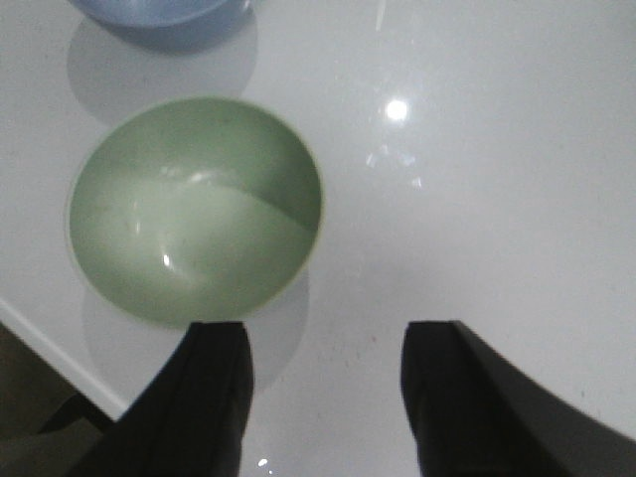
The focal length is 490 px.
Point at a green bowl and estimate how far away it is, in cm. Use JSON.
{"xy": [195, 206], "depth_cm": 31.3}
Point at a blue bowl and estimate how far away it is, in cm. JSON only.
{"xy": [171, 25], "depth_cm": 29.8}
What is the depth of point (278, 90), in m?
0.341
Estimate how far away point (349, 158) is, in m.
0.325
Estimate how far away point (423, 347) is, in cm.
9.9
